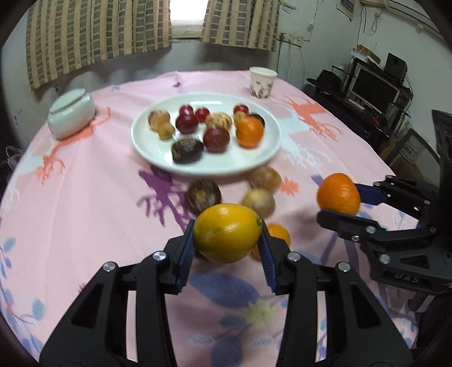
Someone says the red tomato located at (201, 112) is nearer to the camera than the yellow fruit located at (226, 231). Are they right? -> No
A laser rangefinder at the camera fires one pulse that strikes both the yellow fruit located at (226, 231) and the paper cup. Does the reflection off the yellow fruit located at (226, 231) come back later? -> No
